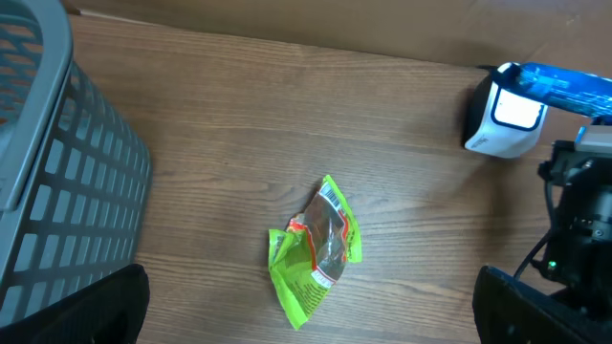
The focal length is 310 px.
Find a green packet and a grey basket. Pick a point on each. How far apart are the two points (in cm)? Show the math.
Green packet: pixel (316, 247), depth ~ 40.5 cm
Grey basket: pixel (75, 161), depth ~ 27.4 cm
Difference across the image ~ 24.3 cm
Depth difference = 40.5 - 27.4 = 13.1 cm
Straight-line distance = sqrt(difference across the image**2 + depth difference**2) = sqrt(24.3**2 + 13.1**2) = 27.6 cm
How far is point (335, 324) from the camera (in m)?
0.438
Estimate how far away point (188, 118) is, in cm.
50.3
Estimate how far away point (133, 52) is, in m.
0.527
